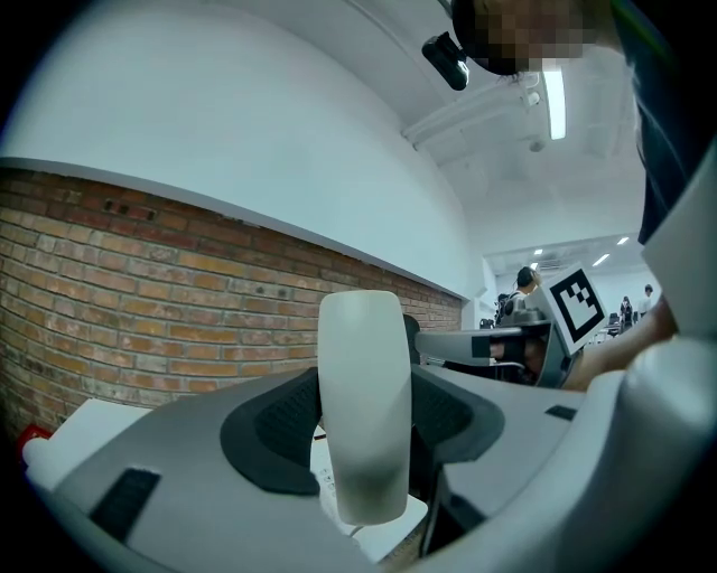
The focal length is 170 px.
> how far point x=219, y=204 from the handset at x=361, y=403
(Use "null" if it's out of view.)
~609 millimeters
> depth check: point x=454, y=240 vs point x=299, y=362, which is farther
point x=454, y=240
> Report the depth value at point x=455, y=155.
~1617 millimeters
